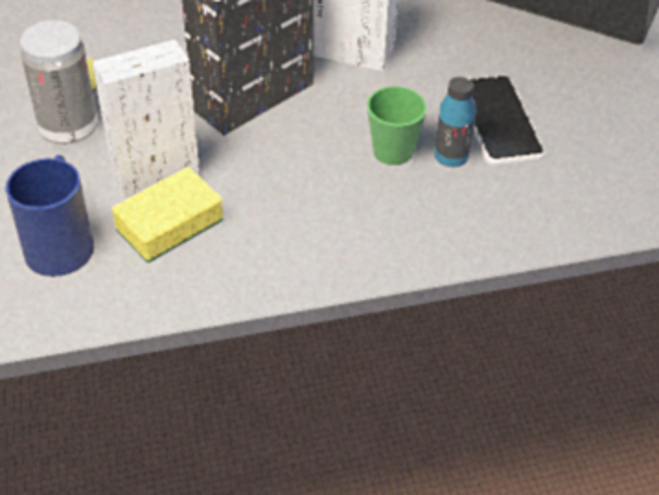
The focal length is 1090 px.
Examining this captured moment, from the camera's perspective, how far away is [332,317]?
47.94 inches

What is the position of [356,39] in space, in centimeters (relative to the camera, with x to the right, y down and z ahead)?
(3.5, -27.6, 143.7)

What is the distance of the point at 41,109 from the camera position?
1.315 m

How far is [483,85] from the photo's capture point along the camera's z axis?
1435 millimetres

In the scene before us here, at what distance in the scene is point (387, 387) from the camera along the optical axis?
189.7 centimetres

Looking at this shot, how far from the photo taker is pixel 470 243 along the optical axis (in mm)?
1260

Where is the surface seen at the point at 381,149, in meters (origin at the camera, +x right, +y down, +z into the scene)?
(0.064, -0.119, 1.324)

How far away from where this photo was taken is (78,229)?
118.8 centimetres

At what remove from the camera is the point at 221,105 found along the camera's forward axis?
4.376 ft

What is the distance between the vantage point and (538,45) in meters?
1.508

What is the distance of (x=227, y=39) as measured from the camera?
4.166 feet
